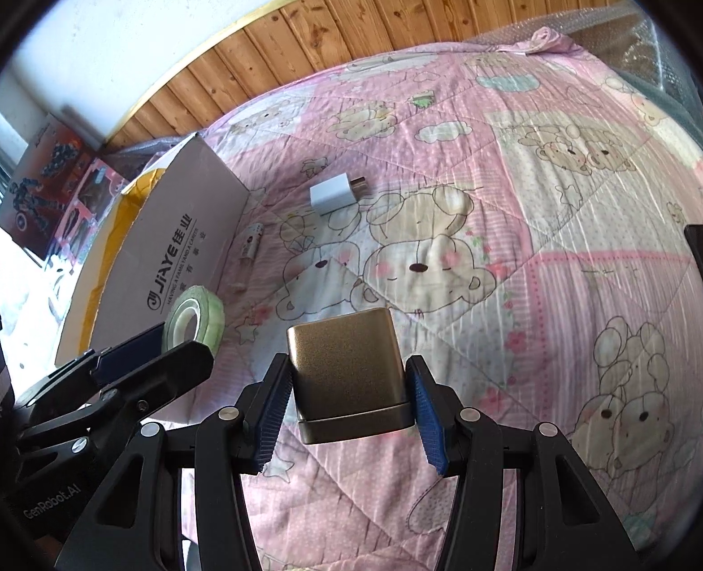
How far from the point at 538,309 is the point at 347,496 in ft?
0.610

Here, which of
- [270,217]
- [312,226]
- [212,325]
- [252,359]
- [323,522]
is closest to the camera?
[212,325]

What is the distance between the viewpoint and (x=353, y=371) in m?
0.106

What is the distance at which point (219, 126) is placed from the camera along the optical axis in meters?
0.586

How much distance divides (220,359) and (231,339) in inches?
0.91

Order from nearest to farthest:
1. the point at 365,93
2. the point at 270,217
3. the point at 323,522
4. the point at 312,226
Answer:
1. the point at 323,522
2. the point at 312,226
3. the point at 270,217
4. the point at 365,93

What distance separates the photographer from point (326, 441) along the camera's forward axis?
0.099m

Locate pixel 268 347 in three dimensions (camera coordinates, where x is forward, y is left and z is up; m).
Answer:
(0.227, 0.071, -0.053)

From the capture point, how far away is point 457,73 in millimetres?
338

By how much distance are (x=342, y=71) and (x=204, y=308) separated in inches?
23.09

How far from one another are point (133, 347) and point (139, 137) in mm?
906

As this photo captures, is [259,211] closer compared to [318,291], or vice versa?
[318,291]

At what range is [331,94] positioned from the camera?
0.431 meters

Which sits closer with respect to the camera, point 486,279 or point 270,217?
point 486,279

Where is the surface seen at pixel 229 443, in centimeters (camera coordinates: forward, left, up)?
(6.4, 3.5, -4.5)

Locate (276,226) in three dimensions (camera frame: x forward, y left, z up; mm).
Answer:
(296, 83, 66)

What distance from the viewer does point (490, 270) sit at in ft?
0.616

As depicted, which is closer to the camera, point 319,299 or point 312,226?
point 319,299

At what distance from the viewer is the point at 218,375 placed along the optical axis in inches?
9.14

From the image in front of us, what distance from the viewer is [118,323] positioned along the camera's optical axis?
0.166 meters

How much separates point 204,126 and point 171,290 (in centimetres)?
64.9

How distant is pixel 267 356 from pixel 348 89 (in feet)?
1.550

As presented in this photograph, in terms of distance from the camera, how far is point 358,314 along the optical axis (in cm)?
11.5
